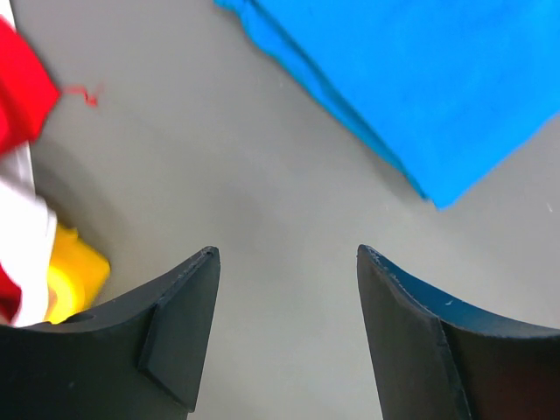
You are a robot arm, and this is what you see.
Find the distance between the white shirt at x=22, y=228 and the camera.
8.8 inches
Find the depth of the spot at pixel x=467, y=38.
7.8 inches
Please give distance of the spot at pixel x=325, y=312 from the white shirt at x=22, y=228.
8.6 inches
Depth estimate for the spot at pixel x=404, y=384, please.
3.4 inches
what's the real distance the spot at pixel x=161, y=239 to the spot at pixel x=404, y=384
8.9 inches
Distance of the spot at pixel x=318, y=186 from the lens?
9.6 inches
